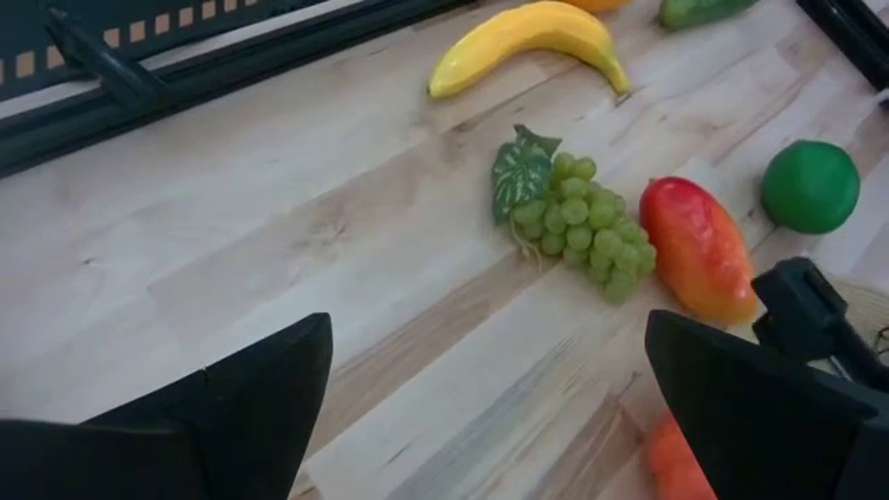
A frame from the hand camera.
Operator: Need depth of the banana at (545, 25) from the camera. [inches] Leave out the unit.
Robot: 14.7
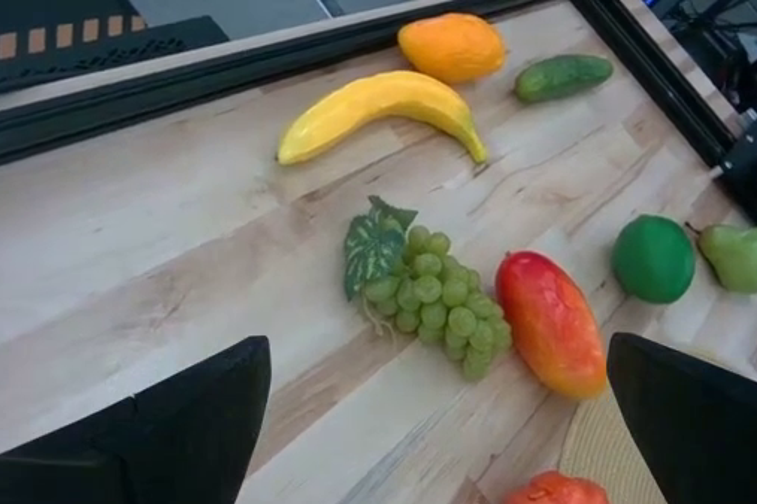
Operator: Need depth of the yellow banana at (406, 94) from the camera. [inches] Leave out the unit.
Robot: 15.7
